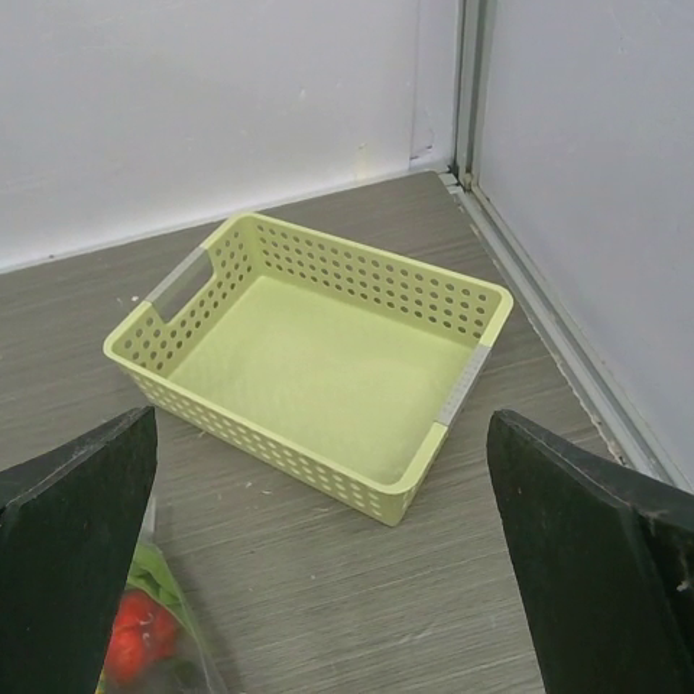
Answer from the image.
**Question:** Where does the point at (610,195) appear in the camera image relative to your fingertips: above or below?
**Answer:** The point at (610,195) appears above the fingertips in the camera image.

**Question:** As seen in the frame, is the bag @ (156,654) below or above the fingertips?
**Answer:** In the frame, the bag @ (156,654) is below the fingertips.

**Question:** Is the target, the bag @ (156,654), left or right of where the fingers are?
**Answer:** Going by the photo, left.

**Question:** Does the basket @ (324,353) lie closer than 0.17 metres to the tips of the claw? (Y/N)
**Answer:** N

